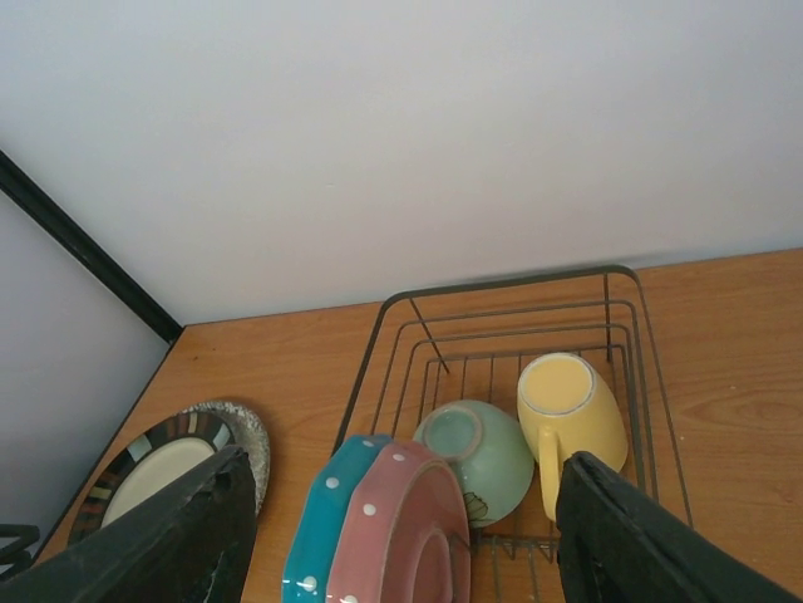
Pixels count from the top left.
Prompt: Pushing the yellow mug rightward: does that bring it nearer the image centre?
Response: no

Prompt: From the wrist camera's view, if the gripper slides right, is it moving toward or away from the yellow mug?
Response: toward

